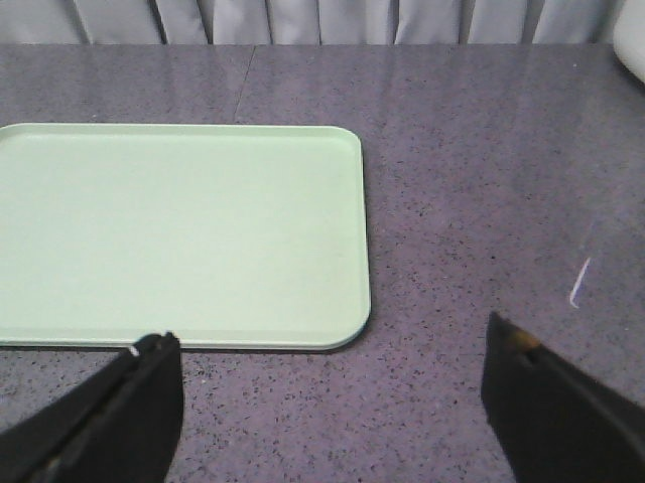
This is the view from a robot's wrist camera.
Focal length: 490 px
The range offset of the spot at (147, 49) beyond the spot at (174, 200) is 9.6 inches.
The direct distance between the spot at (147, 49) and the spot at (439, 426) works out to 24.1 inches.
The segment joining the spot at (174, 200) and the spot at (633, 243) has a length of 14.9 inches.
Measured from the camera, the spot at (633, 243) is 15.5 inches away.
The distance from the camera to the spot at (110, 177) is 18.2 inches.
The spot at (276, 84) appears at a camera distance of 23.7 inches.
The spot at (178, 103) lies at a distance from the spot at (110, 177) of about 5.9 inches.
